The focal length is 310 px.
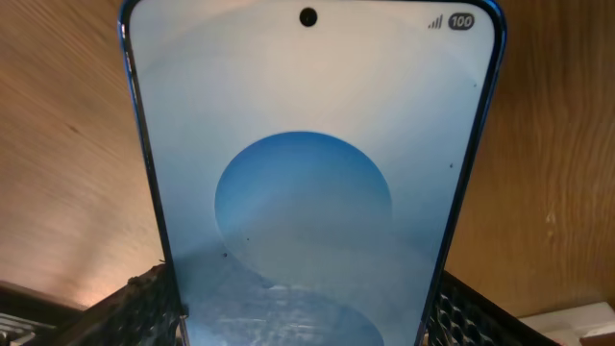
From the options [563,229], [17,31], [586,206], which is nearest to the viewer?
[17,31]

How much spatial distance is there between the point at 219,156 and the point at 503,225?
0.909 ft

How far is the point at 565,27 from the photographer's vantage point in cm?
14.9

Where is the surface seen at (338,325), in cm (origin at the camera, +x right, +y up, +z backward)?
(0.9, -4.4, -9.0)

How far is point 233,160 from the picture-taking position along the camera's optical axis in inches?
2.84

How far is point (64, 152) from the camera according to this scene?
0.188m

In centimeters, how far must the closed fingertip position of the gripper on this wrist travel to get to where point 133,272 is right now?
26.8

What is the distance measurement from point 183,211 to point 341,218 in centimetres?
4.0

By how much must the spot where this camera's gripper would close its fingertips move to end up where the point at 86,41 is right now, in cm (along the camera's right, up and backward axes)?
(-10.2, 9.5, -4.7)

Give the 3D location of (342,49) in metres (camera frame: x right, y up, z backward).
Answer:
(0.007, 0.025, -0.062)

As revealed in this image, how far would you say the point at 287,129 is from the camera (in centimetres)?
6.9

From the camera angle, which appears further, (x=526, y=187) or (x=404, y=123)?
(x=526, y=187)

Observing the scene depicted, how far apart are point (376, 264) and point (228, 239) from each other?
0.129ft

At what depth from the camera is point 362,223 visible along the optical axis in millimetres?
78

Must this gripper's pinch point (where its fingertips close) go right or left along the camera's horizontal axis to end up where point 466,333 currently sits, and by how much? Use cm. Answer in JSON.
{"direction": "right", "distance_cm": 3.9}

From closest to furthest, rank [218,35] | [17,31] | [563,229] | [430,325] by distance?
[218,35], [430,325], [17,31], [563,229]

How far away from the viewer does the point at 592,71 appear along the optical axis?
0.546 ft

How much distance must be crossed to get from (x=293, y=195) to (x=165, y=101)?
35 millimetres

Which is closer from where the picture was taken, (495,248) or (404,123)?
(404,123)

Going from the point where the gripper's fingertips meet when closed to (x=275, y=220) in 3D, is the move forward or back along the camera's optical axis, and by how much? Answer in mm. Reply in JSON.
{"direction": "back", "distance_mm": 17}

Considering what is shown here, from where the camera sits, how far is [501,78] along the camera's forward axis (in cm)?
16.7

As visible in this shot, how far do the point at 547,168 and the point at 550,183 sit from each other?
19 mm

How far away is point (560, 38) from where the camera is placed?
153 millimetres

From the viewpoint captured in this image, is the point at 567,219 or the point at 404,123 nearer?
the point at 404,123

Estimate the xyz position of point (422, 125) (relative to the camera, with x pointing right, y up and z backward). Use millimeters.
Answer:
(25, 10, -67)

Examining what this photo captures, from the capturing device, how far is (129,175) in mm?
204

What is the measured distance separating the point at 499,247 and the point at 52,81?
360mm
